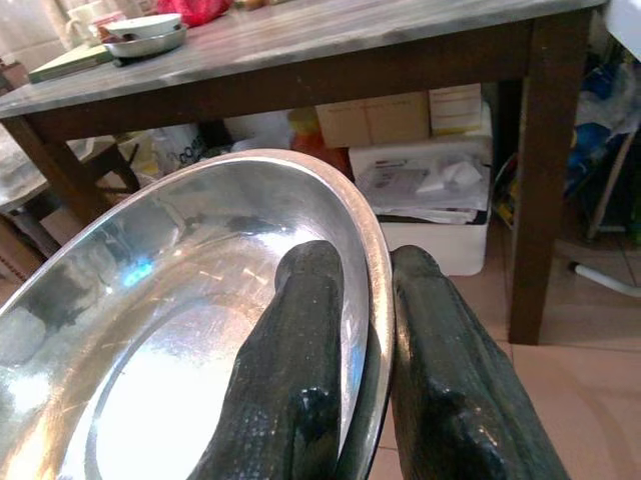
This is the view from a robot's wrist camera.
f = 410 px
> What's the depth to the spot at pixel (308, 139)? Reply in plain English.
The depth is 121.4 cm.
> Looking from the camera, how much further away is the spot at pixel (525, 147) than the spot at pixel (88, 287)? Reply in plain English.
The spot at pixel (525, 147) sits 40.8 cm further back.
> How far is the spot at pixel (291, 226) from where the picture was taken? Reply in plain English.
It's roughly 16.0 cm from the lens.
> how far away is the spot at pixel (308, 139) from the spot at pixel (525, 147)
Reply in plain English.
approx 72.8 cm
